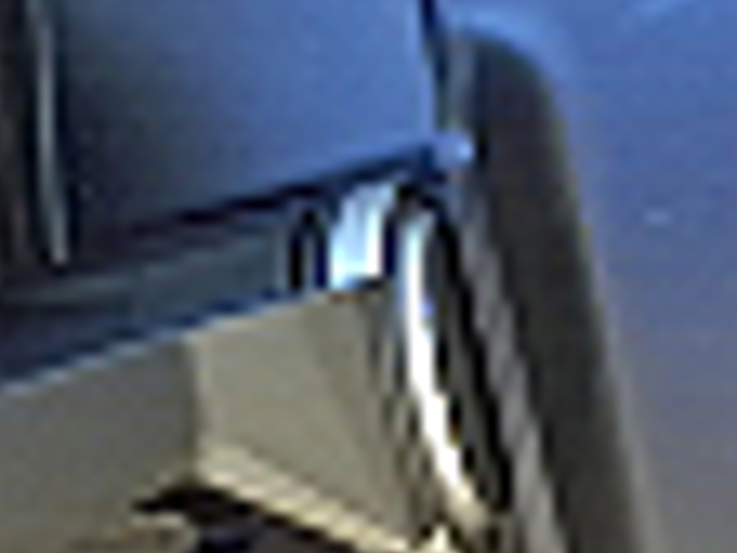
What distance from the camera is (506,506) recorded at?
1.223 feet

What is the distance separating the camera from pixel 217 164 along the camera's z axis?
1.515 ft

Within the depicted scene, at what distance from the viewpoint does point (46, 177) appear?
1.583 ft

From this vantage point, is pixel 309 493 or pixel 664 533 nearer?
pixel 309 493

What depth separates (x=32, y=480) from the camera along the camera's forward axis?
0.217 m

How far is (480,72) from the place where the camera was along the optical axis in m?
0.402

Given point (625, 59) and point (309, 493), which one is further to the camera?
point (625, 59)

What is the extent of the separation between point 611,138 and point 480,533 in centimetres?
13.3

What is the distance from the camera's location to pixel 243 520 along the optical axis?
30.1 cm

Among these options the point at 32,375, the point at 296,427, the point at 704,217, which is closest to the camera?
the point at 32,375

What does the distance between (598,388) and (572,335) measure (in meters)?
0.019

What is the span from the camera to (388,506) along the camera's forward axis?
13.28 inches

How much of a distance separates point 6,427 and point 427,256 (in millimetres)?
161

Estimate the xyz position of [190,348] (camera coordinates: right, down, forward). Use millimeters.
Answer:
(-41, 16, 274)

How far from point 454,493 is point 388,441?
2.9 centimetres

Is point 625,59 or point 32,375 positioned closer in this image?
point 32,375

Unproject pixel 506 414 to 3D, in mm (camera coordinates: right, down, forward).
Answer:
(42, 42, 369)

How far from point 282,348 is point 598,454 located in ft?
0.423

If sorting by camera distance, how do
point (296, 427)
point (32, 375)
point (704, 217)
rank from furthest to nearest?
point (704, 217), point (296, 427), point (32, 375)

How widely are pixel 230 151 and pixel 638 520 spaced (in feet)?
0.666

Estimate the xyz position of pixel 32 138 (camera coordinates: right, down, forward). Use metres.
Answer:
(-0.136, -0.056, 0.481)

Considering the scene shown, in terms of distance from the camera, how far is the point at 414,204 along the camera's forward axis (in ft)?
1.163

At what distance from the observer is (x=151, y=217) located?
474 mm
